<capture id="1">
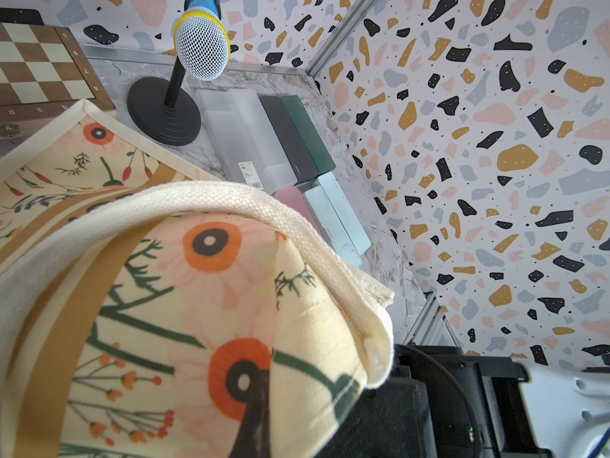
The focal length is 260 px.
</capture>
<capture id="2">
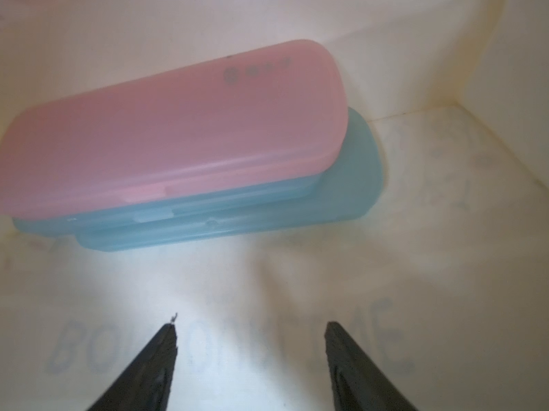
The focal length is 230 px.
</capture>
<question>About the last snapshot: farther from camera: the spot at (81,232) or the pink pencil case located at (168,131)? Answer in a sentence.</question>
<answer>The spot at (81,232) lies farther out.</answer>
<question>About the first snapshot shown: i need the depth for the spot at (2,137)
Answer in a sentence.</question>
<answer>It's roughly 26.1cm from the lens.</answer>
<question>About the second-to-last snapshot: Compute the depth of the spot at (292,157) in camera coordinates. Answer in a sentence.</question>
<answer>I'd estimate 55.4cm.</answer>
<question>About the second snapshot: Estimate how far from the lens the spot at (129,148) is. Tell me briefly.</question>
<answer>About 11.7cm.</answer>
